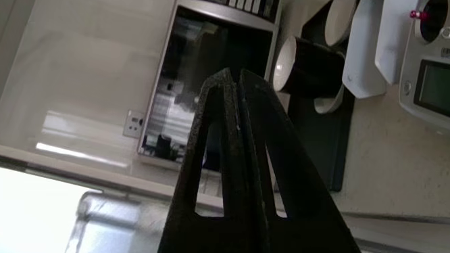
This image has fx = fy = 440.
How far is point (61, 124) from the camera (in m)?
1.34
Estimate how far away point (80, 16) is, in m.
1.42
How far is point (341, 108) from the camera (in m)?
0.68
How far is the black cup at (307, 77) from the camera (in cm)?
72.0
